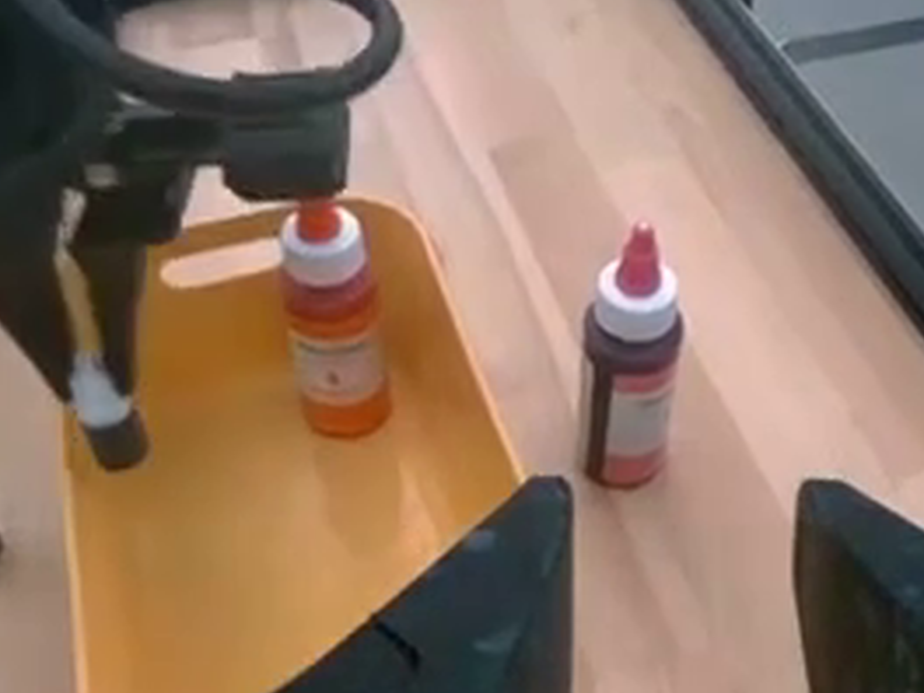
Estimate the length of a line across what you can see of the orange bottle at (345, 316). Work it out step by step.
Physical span ≈ 3.1 cm
Endpoints: (292, 325), (378, 312)
Span in the image = √((378 - 292)² + (325 - 312)²) = 87 px
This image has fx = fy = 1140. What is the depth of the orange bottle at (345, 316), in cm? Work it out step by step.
Distance from the camera = focal length · physical span / span in the image = 1140 · 3.1 / 87 = 40.6 cm
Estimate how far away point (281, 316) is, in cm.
45.5
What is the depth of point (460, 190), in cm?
56.0
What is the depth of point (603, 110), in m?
0.61
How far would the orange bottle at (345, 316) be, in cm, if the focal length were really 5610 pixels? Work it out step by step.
Distance from the camera = focal length · physical span / span in the image = 5610 · 3.1 / 87 = 199.9 cm
